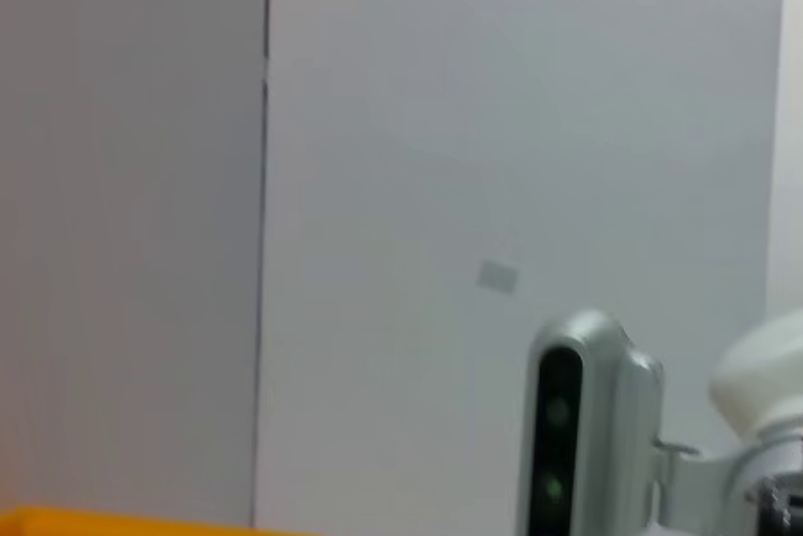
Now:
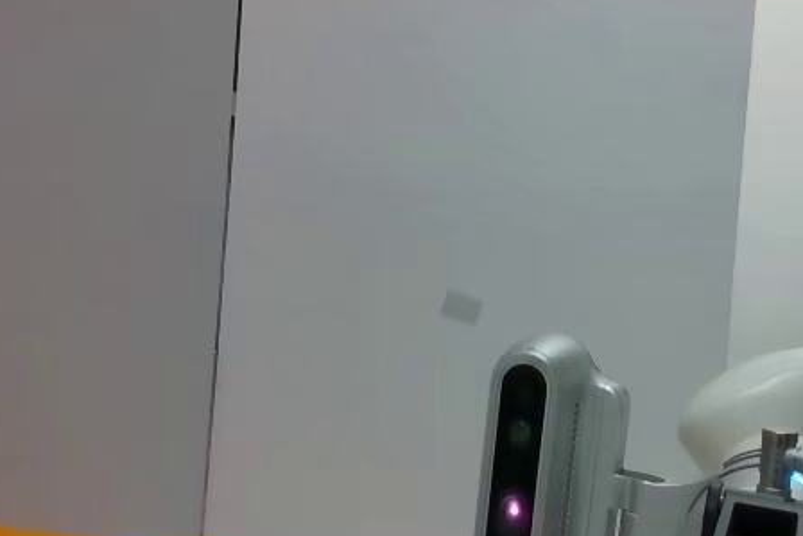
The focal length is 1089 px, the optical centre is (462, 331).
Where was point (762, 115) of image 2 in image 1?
[791, 66]
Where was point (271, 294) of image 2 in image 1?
[310, 272]
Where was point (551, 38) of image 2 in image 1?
[579, 5]
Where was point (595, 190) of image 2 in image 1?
[629, 157]
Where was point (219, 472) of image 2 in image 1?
[267, 448]
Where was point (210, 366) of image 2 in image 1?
[254, 345]
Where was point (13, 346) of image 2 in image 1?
[66, 335]
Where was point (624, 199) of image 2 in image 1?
[658, 165]
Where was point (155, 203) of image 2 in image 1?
[194, 188]
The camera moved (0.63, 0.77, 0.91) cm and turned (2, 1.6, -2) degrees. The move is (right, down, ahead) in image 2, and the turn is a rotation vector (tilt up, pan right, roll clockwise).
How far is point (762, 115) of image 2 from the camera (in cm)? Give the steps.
Same point in image 1: (791, 66)
Lens distortion: small
With the camera's turn undone = (791, 66) rotated by (-2, -1.6, 2) degrees = (764, 119)
Parallax in y = 119 − 115 = 4 px, too small to triangulate
Depth ≈ 260.9 cm
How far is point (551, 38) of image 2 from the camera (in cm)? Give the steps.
Same point in image 1: (579, 5)
Lens distortion: small
With the camera's turn undone = (579, 5) rotated by (-2, -1.6, 2) degrees = (558, 51)
Parallax in y = 51 − 38 = 13 px
Pixels from centre = 51 − 331 = -280 px
Depth = (focal length × move down − pixels from centre × move ahead) ÷ parallax = (1089 × 0.77 − (-280) × 0.91) ÷ 13 = (838.53 − (-254.8)) ÷ 13 = 1093.33 ÷ 13 = 84.1 cm
